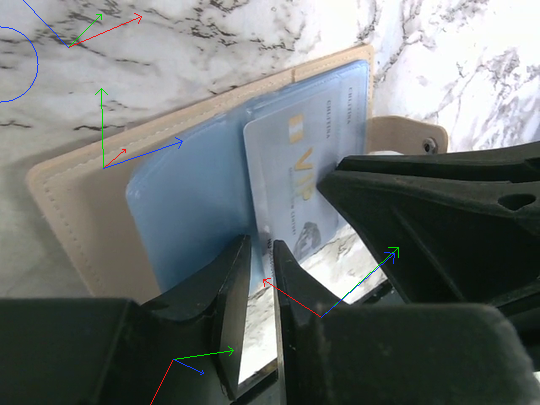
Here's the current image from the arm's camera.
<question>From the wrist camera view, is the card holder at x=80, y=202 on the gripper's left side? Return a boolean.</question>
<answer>True</answer>
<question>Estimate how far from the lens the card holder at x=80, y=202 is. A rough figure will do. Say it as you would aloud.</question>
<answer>Ninety-eight millimetres.</answer>
